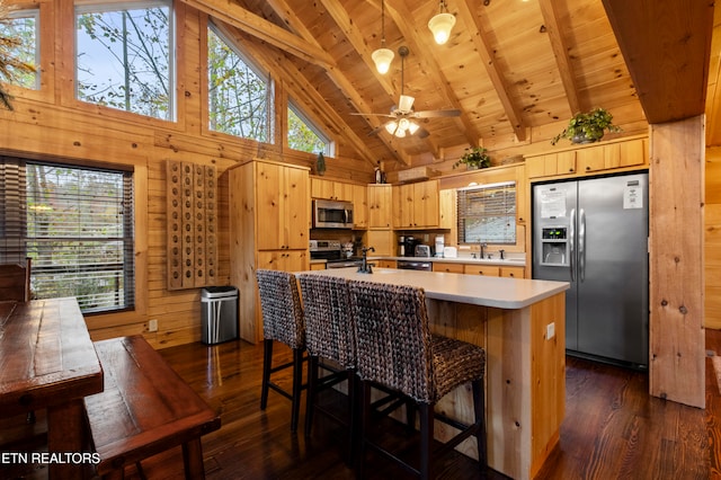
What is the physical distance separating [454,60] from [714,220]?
394cm

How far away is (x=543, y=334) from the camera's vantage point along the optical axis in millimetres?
1751

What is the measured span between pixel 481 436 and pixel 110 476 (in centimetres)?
156

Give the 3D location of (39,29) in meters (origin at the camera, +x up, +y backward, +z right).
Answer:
(1.97, -3.09, -3.00)

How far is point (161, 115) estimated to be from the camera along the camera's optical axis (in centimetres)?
385

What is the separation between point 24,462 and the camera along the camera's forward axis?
58.4 inches

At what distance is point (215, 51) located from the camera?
4.34 metres

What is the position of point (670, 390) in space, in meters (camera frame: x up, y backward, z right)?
(-1.14, -2.50, 2.35)

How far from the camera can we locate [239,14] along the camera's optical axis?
3676 mm

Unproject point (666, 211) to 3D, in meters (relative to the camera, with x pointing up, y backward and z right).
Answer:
(0.22, -2.53, 2.34)

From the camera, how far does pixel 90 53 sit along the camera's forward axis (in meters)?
3.44

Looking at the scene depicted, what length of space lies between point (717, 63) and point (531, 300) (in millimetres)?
3178

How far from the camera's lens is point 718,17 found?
8.21 feet

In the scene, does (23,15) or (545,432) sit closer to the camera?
(545,432)

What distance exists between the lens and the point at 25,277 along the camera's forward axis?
230 centimetres

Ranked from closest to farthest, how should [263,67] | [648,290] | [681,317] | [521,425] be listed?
[521,425] → [681,317] → [648,290] → [263,67]

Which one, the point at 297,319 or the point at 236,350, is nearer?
the point at 297,319

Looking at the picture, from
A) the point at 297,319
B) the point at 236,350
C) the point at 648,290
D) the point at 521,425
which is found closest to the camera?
the point at 521,425

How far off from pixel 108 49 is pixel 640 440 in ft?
18.8

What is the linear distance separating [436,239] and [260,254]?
278 centimetres

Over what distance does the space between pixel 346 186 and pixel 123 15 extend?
339 cm

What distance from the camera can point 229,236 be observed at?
4.36 m
